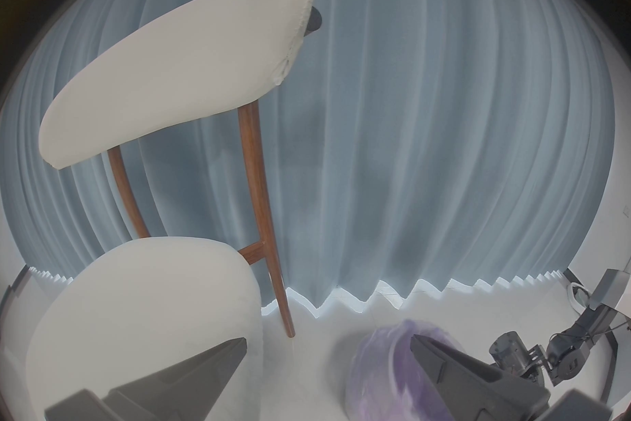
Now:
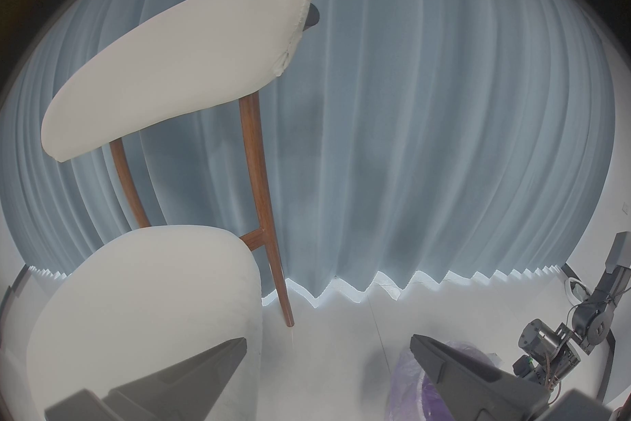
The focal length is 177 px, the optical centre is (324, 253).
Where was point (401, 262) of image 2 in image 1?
[404, 272]
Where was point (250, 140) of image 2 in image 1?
[249, 151]
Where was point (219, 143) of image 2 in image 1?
[219, 152]
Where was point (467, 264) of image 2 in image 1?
[470, 271]
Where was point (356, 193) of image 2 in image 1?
[358, 203]
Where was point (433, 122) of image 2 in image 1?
[435, 129]
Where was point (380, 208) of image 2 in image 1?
[382, 218]
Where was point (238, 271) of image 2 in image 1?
[237, 289]
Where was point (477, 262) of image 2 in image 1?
[480, 270]
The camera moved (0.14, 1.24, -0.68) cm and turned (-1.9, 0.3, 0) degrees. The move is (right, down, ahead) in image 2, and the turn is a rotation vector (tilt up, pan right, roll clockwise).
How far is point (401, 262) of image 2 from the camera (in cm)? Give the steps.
Same point in image 1: (404, 272)
Lens distortion: small
Corrected for the turn = (404, 272) rotated by (1.9, -0.3, 0) degrees = (403, 266)
Parallax in y = 266 - 262 = 4 px, too small to triangulate
Depth by eye ≈ 68.0 cm
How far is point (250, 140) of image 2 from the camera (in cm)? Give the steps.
Same point in image 1: (249, 151)
Lens distortion: too large to triangulate
Depth by eye ≈ 21.0 cm
